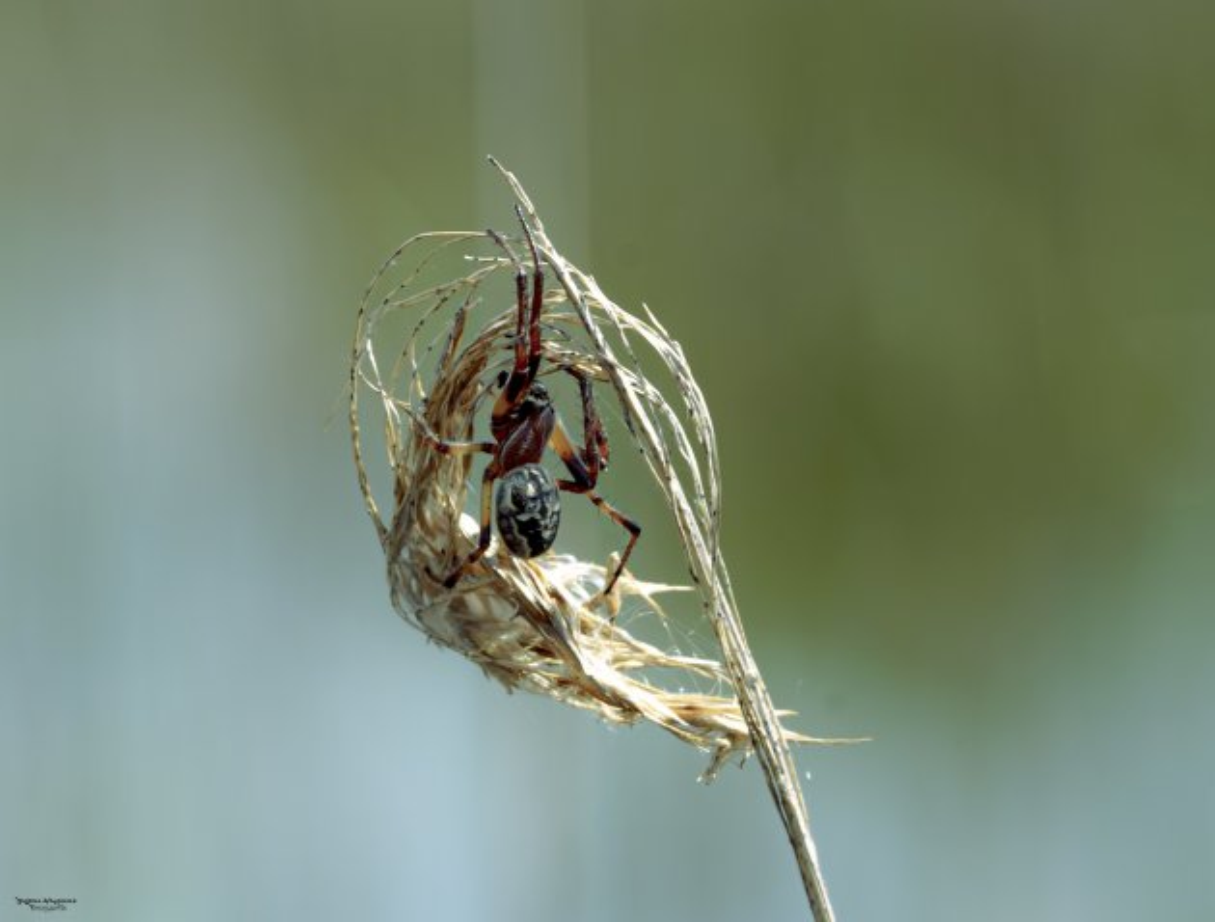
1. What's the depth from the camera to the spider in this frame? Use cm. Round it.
9 cm
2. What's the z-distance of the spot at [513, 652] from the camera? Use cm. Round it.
8 cm
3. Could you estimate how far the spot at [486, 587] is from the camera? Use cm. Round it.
8 cm
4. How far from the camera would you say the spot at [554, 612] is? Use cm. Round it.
8 cm
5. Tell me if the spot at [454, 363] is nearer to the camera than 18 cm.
yes
